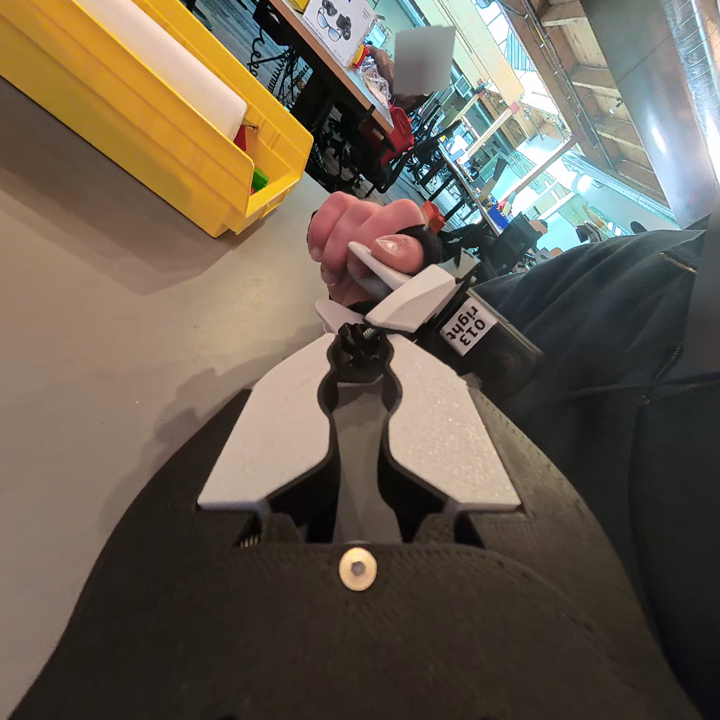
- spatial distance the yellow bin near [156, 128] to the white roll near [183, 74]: 6.7 cm
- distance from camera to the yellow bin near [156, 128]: 26.5 cm
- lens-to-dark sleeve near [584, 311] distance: 33.1 cm
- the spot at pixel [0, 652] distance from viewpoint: 12.3 cm
